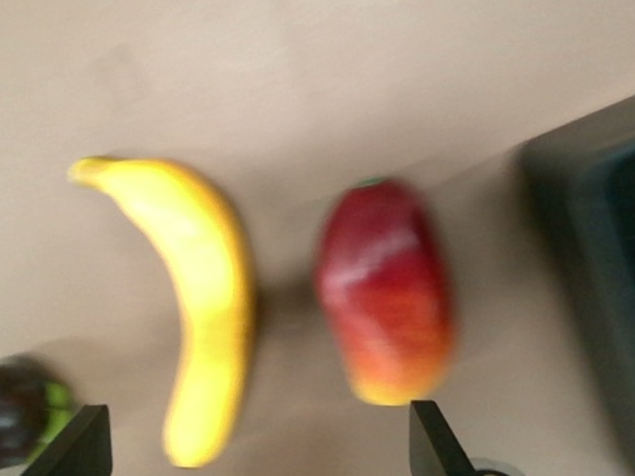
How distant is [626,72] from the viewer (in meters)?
0.257

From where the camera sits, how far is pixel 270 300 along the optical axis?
0.295 m

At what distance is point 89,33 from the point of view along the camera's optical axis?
0.254m

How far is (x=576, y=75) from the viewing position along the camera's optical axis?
0.258 m

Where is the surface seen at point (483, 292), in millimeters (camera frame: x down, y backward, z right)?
(31, -291, 94)

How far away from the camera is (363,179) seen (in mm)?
274

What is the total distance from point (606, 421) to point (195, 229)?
10.53 inches

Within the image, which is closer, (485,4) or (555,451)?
(485,4)

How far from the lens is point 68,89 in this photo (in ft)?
0.861

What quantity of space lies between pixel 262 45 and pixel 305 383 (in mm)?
196

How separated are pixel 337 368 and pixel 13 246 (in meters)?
0.203

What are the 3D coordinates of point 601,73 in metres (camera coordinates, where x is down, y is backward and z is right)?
(-0.083, -0.258, 0.143)

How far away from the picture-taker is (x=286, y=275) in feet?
0.953

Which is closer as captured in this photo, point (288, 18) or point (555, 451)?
point (288, 18)

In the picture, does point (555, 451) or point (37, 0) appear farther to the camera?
point (555, 451)

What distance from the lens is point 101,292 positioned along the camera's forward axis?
0.295 metres

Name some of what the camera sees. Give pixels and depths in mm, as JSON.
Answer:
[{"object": "box", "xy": [633, 255], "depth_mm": 282}, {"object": "banana", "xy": [200, 296], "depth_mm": 258}]

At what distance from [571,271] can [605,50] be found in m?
0.117
